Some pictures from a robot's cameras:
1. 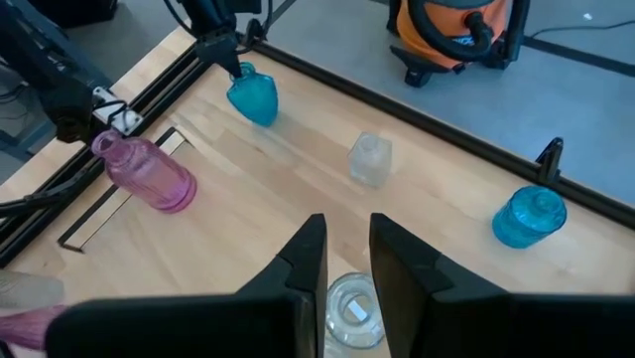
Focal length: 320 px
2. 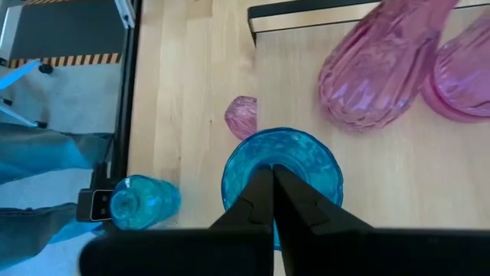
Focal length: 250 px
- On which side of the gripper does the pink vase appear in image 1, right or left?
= left
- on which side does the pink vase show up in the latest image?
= right
